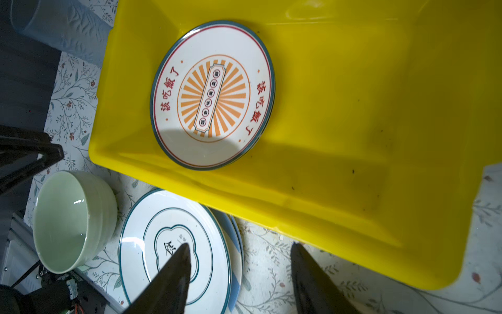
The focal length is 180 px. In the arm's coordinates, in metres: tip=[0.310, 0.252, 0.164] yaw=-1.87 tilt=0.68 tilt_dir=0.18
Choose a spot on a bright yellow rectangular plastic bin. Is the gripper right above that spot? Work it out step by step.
Bright yellow rectangular plastic bin: pixel (358, 175)
Where the gripper would land: (263, 227)
Gap right in the image ~ 0.092 m
Gap up in the image ~ 0.039 m
Image right, in the arm's axes = (cos(yaw), sin(yaw)) = (cos(-1.87), sin(-1.87)) = (-0.295, -0.956)
Image up, in the arm's axes = (-sin(yaw), cos(yaw)) = (0.956, -0.295)
Move = gap right * image right + gap up * image up = 0.092 * (-0.295, -0.956) + 0.039 * (0.956, -0.295) = (0.010, -0.099) m
Target = tip + move = (0.310, 0.252) + (0.010, -0.099) = (0.320, 0.153) m
Length of the move = sqrt(0.010**2 + (-0.099)**2) = 0.100 m
Lined up (within 0.02 m)? 0.100 >= 0.02, so no
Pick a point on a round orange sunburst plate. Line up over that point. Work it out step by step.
Round orange sunburst plate: pixel (213, 88)
Where the gripper would land: (263, 227)
Gap right in the image ~ -0.088 m
Gap up in the image ~ 0.160 m
Image right, in the arm's axes = (cos(yaw), sin(yaw)) = (cos(-1.87), sin(-1.87)) = (-0.295, -0.956)
Image up, in the arm's axes = (-sin(yaw), cos(yaw)) = (0.956, -0.295)
Move = gap right * image right + gap up * image up = -0.088 * (-0.295, -0.956) + 0.160 * (0.956, -0.295) = (0.179, 0.037) m
Target = tip + move = (0.310, 0.252) + (0.179, 0.037) = (0.489, 0.289) m
Length of the move = sqrt(0.179**2 + 0.037**2) = 0.183 m
Already lined up (within 0.02 m)? 0.183 >= 0.02, so no
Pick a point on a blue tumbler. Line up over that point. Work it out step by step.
Blue tumbler: pixel (60, 23)
Where the gripper would land: (263, 227)
Gap right in the image ~ -0.276 m
Gap up in the image ~ 0.238 m
Image right, in the arm's axes = (cos(yaw), sin(yaw)) = (cos(-1.87), sin(-1.87)) = (-0.295, -0.956)
Image up, in the arm's axes = (-sin(yaw), cos(yaw)) = (0.956, -0.295)
Move = gap right * image right + gap up * image up = -0.276 * (-0.295, -0.956) + 0.238 * (0.956, -0.295) = (0.309, 0.194) m
Target = tip + move = (0.310, 0.252) + (0.309, 0.194) = (0.619, 0.446) m
Length of the move = sqrt(0.309**2 + 0.194**2) = 0.365 m
Already lined up (within 0.02 m)? 0.365 >= 0.02, so no
